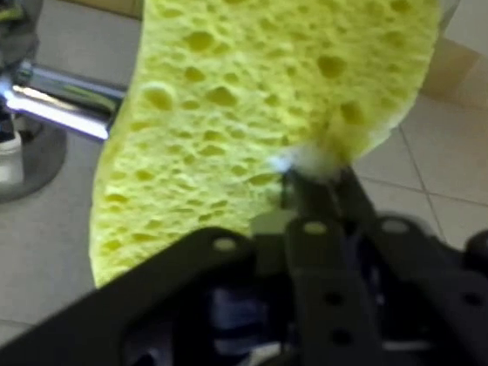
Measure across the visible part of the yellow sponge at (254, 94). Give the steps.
Physical size ≈ 6.2 cm
Opposite edges: (132, 81), (408, 111)
Size in the image = √((408 - 132)² + (111 - 81)²) = 278 px
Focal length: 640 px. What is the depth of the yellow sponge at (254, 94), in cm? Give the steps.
Depth = focal length · physical size / size in the image = 640 · 6.2 / 278 = 14.3 cm
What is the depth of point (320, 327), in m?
0.091
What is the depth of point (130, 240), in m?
0.154
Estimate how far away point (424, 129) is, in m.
0.386
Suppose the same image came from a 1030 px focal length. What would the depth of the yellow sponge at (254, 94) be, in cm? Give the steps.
Depth = focal length · physical size / size in the image = 1030 · 6.2 / 278 = 23.0 cm
